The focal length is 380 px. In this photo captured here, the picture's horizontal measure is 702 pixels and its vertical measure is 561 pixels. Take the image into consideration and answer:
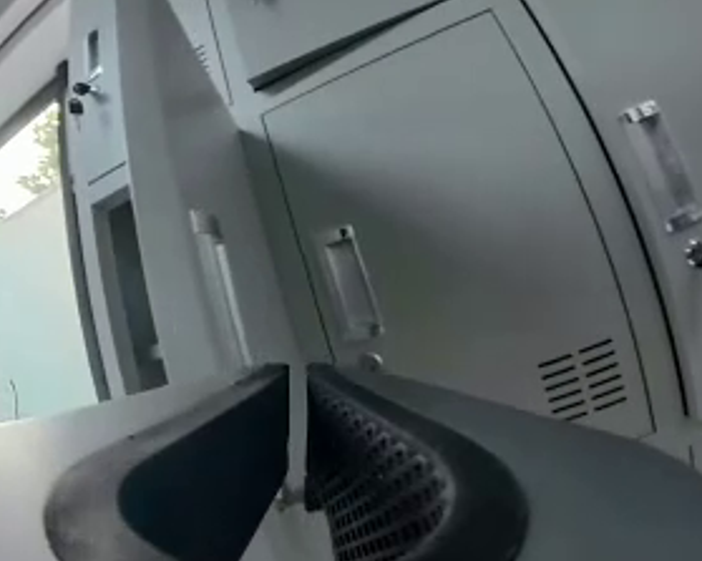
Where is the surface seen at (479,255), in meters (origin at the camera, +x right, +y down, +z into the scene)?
(0.111, -0.019, 0.326)

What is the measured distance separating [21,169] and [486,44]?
2346mm

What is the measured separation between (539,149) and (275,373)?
29.7 cm

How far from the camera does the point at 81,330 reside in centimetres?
136.1

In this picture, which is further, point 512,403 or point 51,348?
point 51,348

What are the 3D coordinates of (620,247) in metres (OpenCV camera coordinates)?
(0.227, -0.016, 0.293)

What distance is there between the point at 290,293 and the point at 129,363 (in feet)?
0.870

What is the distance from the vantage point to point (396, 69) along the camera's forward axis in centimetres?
32.4

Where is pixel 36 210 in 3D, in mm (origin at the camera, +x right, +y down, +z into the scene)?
(-1574, -267, 1528)

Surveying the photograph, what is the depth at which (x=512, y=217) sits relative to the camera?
0.314 metres

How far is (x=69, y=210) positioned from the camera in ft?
4.389

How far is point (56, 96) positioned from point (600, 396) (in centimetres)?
218.6

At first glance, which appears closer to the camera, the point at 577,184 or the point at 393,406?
the point at 393,406

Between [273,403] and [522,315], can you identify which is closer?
[273,403]

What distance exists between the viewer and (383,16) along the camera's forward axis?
1.034 ft

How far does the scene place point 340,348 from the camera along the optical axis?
1.210ft

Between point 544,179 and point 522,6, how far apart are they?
169 millimetres

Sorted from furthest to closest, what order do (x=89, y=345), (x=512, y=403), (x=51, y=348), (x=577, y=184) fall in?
(x=51, y=348), (x=89, y=345), (x=512, y=403), (x=577, y=184)

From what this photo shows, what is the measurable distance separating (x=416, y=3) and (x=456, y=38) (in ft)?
0.188

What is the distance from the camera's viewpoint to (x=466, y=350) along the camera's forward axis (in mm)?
338

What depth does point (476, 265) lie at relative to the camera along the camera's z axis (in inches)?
12.90

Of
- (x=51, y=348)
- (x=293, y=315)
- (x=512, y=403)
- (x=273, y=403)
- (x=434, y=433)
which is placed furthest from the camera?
(x=51, y=348)

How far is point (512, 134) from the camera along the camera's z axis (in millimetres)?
305
